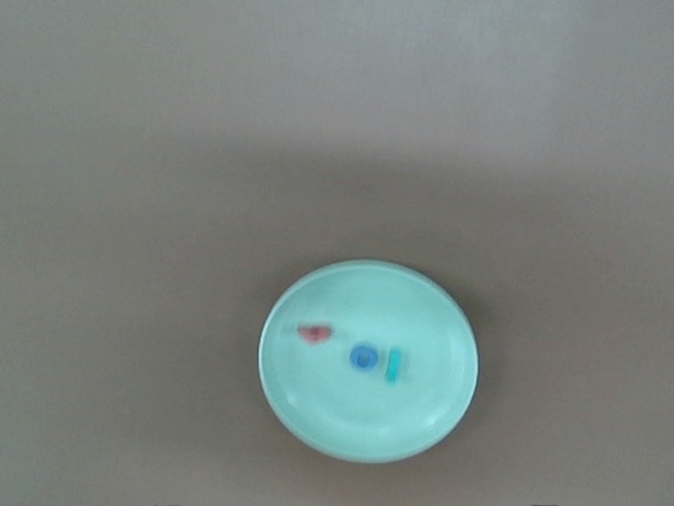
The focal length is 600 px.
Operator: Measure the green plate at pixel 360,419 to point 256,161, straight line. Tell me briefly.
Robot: They're about 25.7cm apart.
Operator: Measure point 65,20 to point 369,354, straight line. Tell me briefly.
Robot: They're about 37.4cm apart.
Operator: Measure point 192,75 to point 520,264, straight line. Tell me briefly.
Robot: They're about 31.7cm apart.
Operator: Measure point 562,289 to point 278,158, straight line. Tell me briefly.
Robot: They're about 27.4cm apart.
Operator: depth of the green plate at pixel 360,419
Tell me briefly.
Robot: About 56.3cm.
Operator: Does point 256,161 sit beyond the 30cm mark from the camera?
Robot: yes
